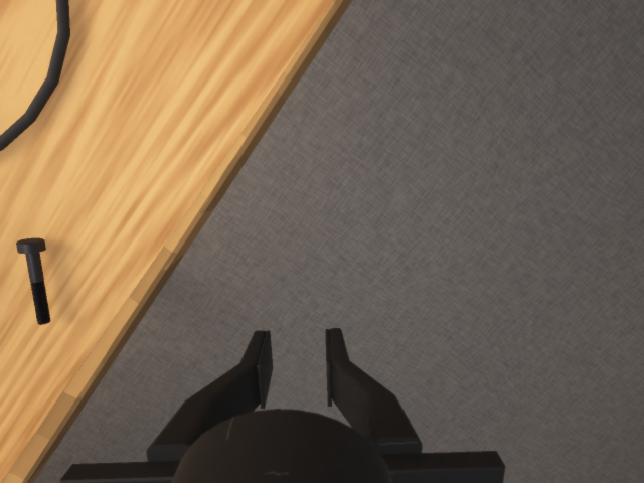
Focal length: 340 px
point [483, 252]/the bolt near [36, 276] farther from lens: point [483, 252]
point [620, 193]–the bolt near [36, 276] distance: 42.8 inches
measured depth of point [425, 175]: 31.1 inches
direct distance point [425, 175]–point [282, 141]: 13.2 inches
